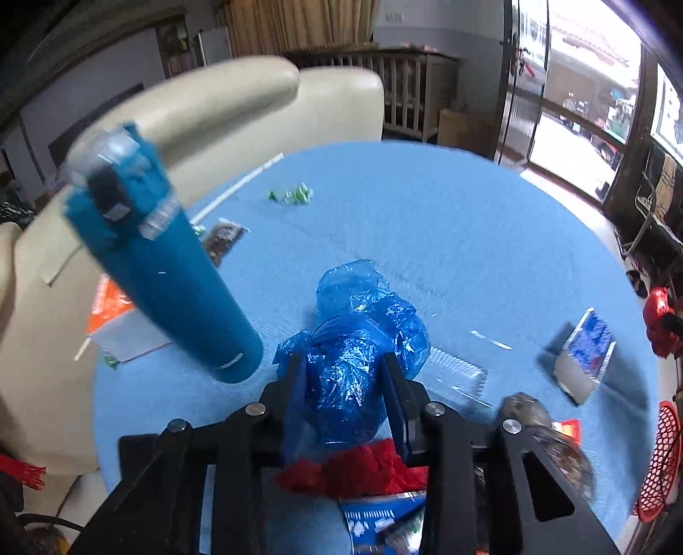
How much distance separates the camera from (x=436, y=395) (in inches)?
7.67

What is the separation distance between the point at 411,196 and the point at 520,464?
0.380 metres

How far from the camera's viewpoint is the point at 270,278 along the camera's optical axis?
0.932 feet

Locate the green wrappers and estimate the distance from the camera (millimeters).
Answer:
[293, 194], 389 millimeters

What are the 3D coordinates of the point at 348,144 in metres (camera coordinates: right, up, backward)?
(0.018, 0.326, -0.513)

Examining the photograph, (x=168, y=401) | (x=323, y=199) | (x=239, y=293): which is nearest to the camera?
(x=168, y=401)

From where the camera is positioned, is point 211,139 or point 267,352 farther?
point 211,139

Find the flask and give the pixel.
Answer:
[167,273]

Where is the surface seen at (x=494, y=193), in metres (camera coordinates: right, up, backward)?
(0.270, 0.174, -0.380)

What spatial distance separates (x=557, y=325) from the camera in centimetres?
22.0

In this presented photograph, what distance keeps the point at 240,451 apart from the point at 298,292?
8.59 inches

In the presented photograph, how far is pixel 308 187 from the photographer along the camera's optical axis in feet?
1.313

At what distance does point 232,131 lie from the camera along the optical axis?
446 mm

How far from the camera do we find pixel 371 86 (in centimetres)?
64.6

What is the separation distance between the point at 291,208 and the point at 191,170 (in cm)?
26.8

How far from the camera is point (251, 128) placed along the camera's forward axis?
0.474 meters

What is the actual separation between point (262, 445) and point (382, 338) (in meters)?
0.077

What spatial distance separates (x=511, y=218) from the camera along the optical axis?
0.336 meters

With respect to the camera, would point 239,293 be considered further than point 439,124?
No
